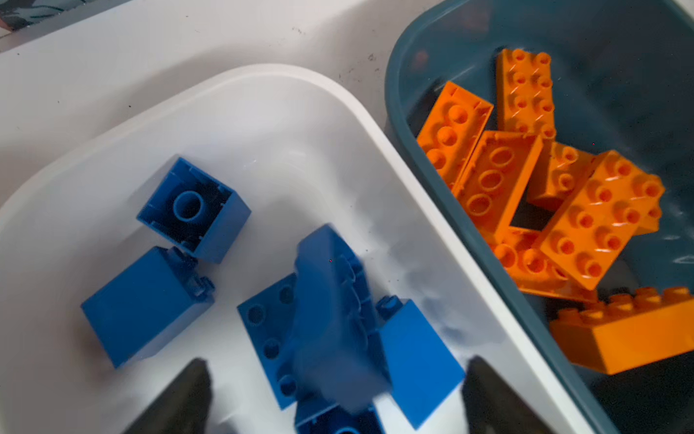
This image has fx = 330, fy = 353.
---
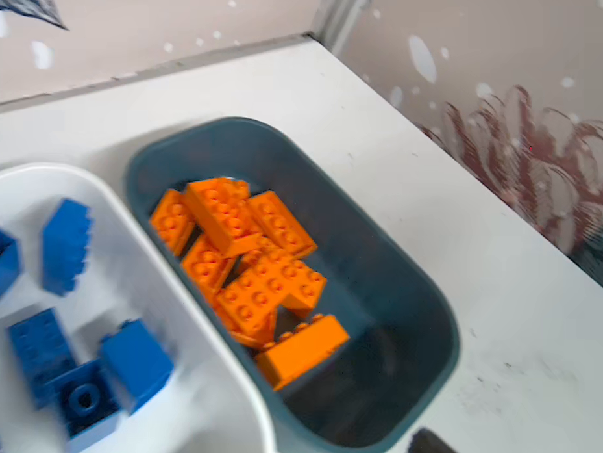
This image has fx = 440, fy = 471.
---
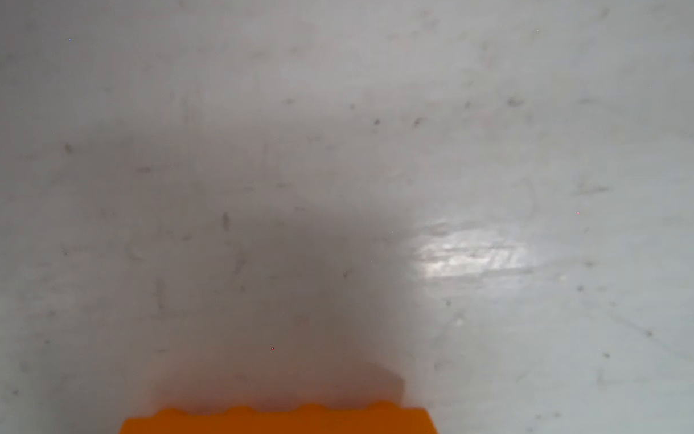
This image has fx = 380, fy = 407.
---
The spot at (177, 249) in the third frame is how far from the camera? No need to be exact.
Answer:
7 centimeters
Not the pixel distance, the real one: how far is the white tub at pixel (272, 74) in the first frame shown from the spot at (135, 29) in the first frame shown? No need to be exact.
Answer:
14 centimeters
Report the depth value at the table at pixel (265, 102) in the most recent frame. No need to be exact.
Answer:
6 centimeters
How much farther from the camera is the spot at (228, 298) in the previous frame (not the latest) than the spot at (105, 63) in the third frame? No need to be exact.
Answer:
26 centimeters
